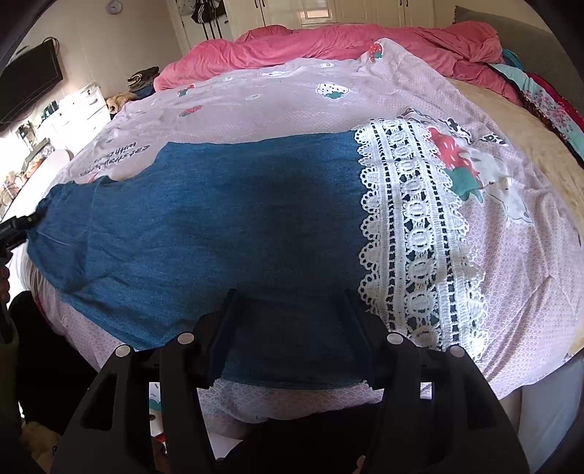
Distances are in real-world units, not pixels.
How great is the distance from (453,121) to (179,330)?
396 millimetres

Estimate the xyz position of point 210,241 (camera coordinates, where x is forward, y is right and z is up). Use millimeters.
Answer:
(143, -53, -1)

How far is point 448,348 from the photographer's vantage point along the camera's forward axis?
6.3cm

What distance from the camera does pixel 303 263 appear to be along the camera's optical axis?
127 mm

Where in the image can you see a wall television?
[29,84]

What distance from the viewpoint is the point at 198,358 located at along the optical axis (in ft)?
0.219

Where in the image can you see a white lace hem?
(416, 237)

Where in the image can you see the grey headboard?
(526,32)

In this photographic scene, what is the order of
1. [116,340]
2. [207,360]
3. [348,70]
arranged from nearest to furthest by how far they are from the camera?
[207,360] → [116,340] → [348,70]

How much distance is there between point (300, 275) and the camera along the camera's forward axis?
0.123 metres

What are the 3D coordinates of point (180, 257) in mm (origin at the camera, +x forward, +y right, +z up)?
(139, -74, -12)

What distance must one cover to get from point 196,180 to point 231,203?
5.0 centimetres

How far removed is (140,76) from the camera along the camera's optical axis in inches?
56.29

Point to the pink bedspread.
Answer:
(292, 102)

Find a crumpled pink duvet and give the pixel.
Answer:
[347,43]

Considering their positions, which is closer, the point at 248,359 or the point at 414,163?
the point at 248,359

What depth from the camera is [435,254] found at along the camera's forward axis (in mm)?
106

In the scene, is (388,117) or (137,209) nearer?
(137,209)

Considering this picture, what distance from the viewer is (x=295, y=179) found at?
0.162 meters

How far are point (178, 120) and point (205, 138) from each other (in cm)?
16.5

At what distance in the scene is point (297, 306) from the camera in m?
0.114

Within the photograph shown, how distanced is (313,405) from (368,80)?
1.680 ft
